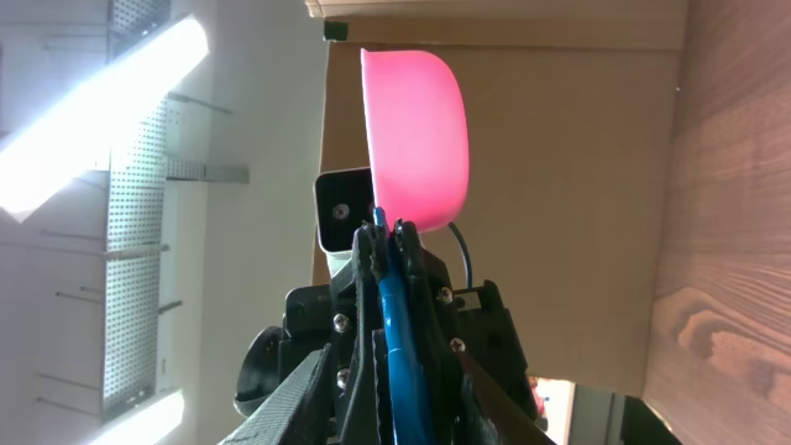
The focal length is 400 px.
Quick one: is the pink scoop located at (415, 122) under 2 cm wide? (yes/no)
No
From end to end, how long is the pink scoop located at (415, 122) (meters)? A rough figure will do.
0.06
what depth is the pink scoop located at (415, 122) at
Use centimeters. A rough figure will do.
14
